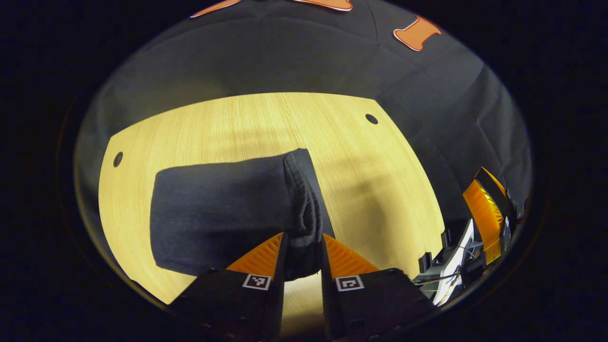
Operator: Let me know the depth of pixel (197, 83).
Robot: About 20.0 cm from the camera.
